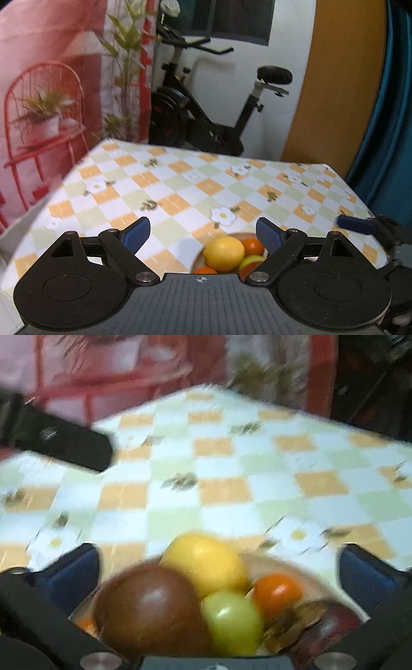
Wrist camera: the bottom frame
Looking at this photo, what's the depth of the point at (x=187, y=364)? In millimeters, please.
1012 mm
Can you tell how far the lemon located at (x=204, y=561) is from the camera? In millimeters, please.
251 mm
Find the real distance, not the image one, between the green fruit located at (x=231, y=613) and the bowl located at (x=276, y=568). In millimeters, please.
80 mm
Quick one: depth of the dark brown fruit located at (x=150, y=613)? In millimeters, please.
158 mm
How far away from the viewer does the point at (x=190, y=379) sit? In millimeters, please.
1037 mm
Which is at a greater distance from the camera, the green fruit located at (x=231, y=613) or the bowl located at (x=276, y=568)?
the bowl
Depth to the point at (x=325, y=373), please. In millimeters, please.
1188 mm
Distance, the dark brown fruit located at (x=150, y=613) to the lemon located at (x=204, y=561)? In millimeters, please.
96 mm
